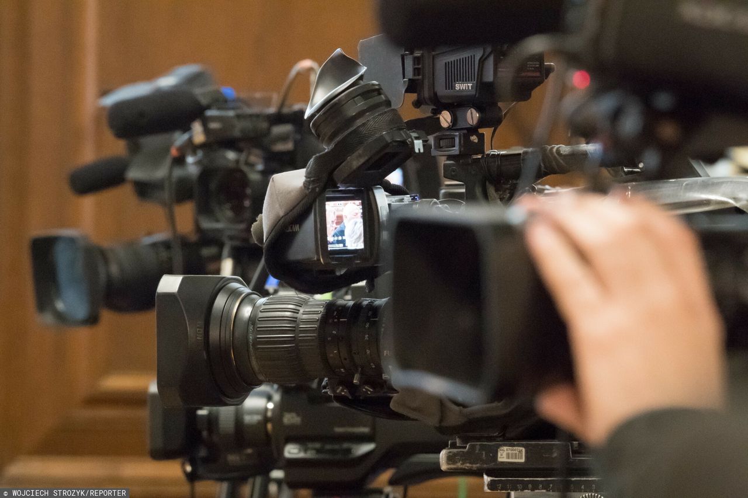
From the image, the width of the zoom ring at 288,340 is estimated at 0.08 m.
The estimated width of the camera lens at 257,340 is 0.08 m.
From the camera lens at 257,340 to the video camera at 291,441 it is 0.22 m.
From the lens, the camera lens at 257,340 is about 1.20 m away.
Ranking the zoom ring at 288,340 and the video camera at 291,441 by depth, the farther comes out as the video camera.
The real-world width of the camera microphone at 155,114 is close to 0.04 m.
